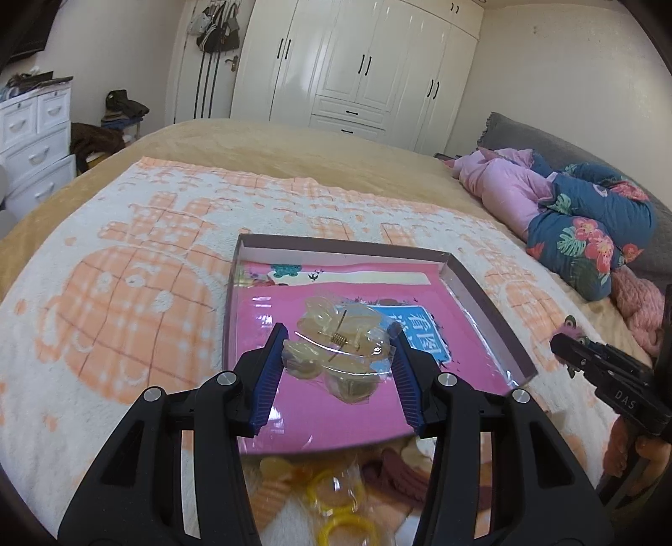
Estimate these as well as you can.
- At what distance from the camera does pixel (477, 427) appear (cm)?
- around 5.1 centimeters
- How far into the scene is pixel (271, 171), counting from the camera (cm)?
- around 56.9 centimeters
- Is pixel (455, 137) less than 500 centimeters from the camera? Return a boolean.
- true
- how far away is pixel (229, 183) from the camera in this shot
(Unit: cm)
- around 46.3 centimeters
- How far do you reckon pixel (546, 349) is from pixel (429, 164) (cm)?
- around 135.2 centimeters
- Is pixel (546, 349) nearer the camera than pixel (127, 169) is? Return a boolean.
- true
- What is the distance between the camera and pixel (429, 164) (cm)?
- around 138.9 centimeters
